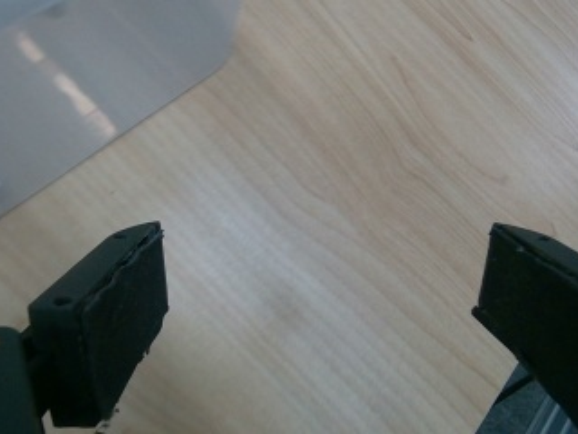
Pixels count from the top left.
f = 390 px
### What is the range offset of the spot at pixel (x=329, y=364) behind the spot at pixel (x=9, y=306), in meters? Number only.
0.028

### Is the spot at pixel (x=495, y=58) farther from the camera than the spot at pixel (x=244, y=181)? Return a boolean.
True

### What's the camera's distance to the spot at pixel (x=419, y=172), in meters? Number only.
0.218

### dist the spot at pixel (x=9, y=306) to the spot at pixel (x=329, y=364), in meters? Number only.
0.134

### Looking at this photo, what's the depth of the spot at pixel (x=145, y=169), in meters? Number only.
0.178

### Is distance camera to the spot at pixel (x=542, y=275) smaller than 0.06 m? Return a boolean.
False

